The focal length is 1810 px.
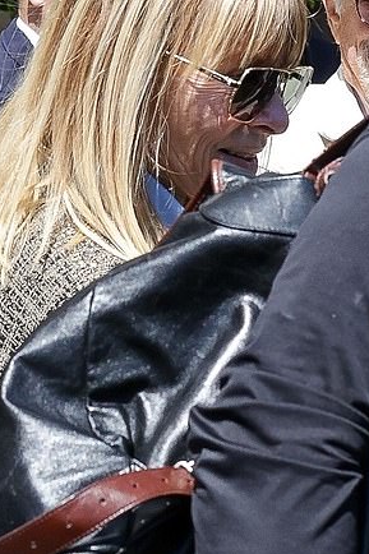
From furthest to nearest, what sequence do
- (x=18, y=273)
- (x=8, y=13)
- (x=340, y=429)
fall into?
(x=8, y=13) → (x=18, y=273) → (x=340, y=429)

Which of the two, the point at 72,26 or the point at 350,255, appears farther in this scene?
the point at 72,26

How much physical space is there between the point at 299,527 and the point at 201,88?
924mm

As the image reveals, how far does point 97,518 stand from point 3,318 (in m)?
0.62

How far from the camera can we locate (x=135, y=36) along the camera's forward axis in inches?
85.6

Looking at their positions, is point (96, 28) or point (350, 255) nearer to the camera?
point (350, 255)

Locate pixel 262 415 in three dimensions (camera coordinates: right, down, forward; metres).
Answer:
(0.06, 0.11, 1.41)

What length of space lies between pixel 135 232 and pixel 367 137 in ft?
2.23

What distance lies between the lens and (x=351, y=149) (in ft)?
4.80

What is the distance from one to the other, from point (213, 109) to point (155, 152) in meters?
0.10

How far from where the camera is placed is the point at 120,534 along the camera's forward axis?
1.48 metres

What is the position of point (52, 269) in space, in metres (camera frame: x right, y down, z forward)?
(-0.15, -0.01, 2.03)

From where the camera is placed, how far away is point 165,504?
59.1 inches

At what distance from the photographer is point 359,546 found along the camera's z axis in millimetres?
1414

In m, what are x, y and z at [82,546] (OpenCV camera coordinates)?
(-0.08, 0.22, 1.49)

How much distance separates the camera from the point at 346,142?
153 cm

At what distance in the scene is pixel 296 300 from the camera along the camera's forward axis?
1419 mm

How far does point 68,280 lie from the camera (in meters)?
2.02

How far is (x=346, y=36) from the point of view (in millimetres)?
3871

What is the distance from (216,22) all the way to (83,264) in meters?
0.37

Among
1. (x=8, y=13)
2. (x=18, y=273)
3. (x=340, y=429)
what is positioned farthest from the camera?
(x=8, y=13)

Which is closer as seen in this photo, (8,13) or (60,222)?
(60,222)

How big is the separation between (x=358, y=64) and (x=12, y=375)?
7.74 ft
